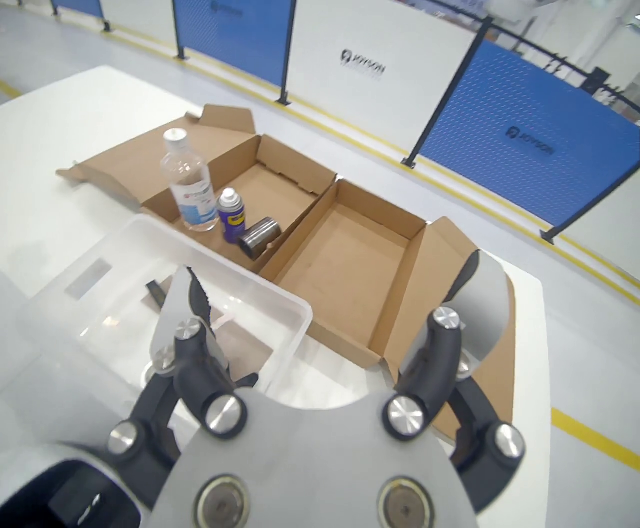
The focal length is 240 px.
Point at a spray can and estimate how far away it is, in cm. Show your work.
Position in the image: (230, 202)
Edge pixels: (219, 217), (244, 213)
Apparent span = sqrt((244 - 219)**2 + (217 - 213)**2) = 25 px
Physical span ~ 4.0 cm
Depth = focal length * physical span / apparent span = 240 * 4.0 / 25 = 38.4 cm
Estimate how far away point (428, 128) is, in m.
2.063
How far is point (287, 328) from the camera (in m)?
0.384
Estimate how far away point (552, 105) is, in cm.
154.8
